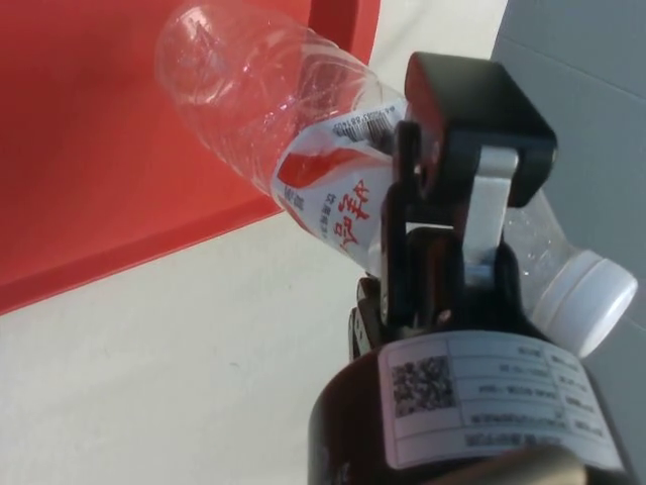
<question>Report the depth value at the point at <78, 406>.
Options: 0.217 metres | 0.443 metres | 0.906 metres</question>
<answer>0.443 metres</answer>
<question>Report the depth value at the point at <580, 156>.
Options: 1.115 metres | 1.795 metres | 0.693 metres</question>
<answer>1.115 metres</answer>
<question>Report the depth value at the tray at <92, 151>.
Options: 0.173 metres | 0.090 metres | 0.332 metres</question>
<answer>0.332 metres</answer>
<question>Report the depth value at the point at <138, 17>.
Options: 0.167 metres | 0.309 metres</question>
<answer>0.309 metres</answer>
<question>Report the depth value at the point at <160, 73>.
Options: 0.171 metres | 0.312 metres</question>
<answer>0.312 metres</answer>
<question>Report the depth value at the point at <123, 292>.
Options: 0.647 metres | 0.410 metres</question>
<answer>0.410 metres</answer>
